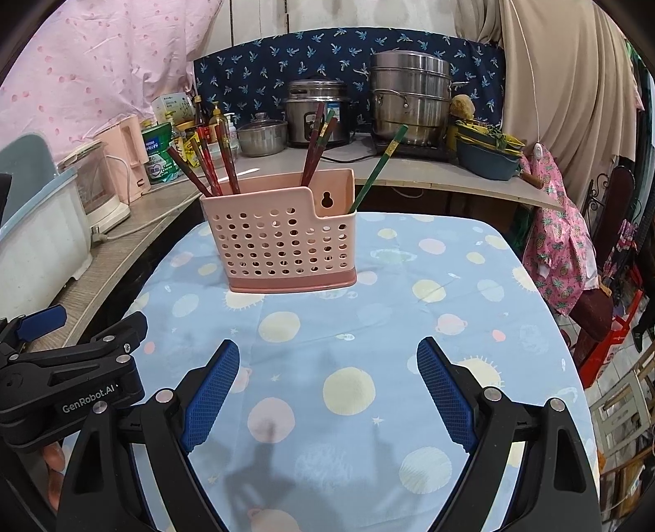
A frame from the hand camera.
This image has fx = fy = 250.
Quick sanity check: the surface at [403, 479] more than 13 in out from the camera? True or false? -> False
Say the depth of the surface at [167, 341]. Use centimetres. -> Roughly 28.1 cm
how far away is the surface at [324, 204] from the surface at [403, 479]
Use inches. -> Roughly 13.0 in
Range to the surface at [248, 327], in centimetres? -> Roughly 29.9 cm
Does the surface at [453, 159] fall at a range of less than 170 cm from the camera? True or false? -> True
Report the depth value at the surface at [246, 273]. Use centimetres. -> Roughly 33.5 cm
